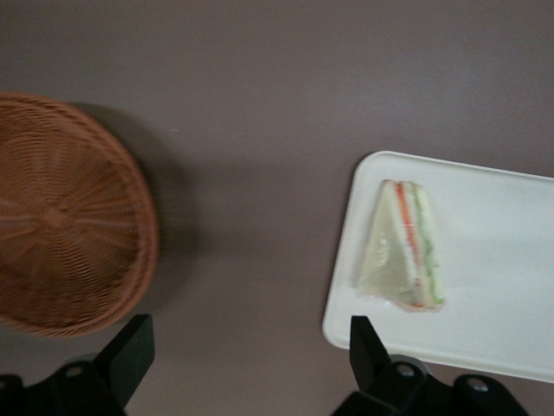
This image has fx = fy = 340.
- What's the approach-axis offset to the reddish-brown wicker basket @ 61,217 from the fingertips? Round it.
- 26 cm
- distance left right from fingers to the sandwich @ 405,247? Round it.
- 15 cm to the right
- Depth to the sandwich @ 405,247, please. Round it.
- 35 cm
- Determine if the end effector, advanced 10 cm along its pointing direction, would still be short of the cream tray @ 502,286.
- yes
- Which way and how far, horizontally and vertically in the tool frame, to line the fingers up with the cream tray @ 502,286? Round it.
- 30 cm to the right / 9 cm down
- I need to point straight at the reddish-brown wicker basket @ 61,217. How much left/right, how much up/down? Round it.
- 26 cm to the left / 0 cm up
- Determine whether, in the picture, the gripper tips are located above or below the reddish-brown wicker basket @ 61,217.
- below
